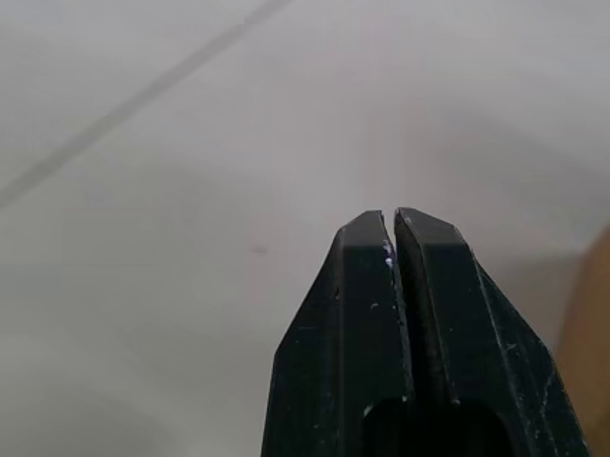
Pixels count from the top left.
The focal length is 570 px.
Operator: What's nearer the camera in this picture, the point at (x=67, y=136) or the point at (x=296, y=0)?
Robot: The point at (x=67, y=136)
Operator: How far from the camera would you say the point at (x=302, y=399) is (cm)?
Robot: About 6.2 centimetres
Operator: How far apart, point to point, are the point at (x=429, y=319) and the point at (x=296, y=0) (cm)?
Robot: About 24.3 centimetres
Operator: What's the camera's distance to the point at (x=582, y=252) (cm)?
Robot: About 20.7 centimetres
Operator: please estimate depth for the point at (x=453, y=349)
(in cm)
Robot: About 6.1 centimetres
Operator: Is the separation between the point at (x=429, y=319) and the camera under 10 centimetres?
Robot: Yes
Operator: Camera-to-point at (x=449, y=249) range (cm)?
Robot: About 7.4 centimetres
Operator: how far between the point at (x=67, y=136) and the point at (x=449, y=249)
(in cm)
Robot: About 15.4 centimetres
